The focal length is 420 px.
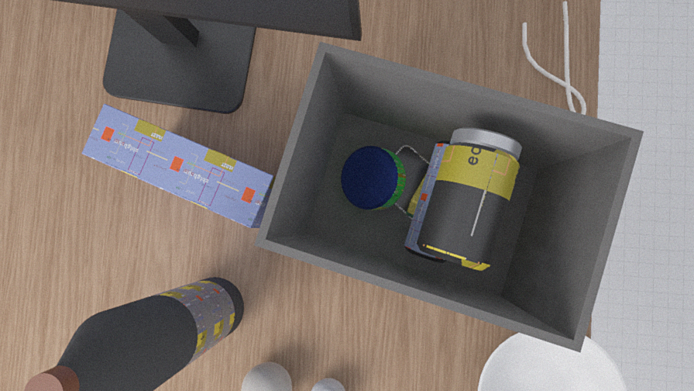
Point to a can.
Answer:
(372, 178)

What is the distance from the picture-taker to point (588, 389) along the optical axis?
0.547 m

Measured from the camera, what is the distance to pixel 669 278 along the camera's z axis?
4.047 ft

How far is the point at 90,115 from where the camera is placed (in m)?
0.642

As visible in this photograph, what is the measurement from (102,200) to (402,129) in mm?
460

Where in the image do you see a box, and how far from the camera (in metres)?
(180, 166), 0.467 metres

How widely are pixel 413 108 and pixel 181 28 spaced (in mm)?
345

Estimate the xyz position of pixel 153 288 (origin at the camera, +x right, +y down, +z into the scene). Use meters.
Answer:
(-0.284, 0.137, 0.616)

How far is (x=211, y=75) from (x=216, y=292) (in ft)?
1.030

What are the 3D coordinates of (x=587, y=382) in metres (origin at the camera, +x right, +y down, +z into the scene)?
(0.314, 0.244, 0.547)

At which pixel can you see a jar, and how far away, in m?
[470, 197], 0.387 m

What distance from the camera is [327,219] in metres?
0.600

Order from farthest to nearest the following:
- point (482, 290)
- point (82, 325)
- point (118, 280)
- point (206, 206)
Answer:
point (118, 280) > point (482, 290) > point (206, 206) > point (82, 325)

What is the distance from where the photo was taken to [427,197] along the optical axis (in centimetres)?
47.1

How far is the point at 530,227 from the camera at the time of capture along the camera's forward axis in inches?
21.41

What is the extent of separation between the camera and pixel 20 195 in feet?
2.105

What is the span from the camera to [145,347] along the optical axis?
36.4 centimetres

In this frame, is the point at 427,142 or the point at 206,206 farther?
the point at 427,142

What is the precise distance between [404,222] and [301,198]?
6.73 inches

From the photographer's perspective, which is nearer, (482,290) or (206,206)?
(206,206)
